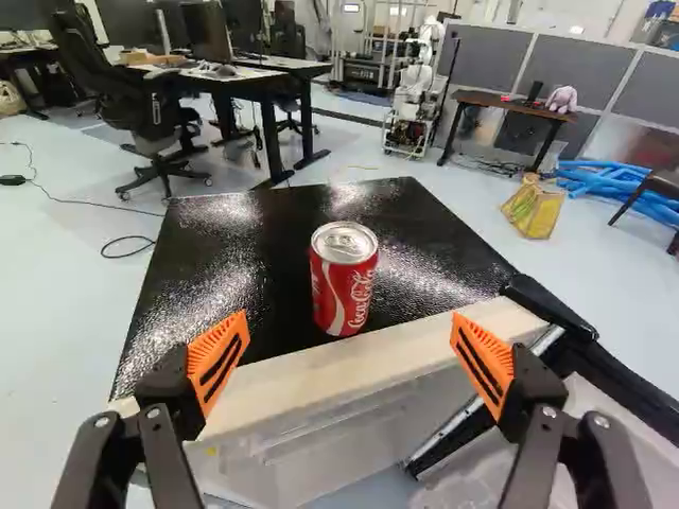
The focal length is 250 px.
1. Could you tell me the width of the red can?
2.1 inches
2. Estimate depth: the red can.
8.2 inches
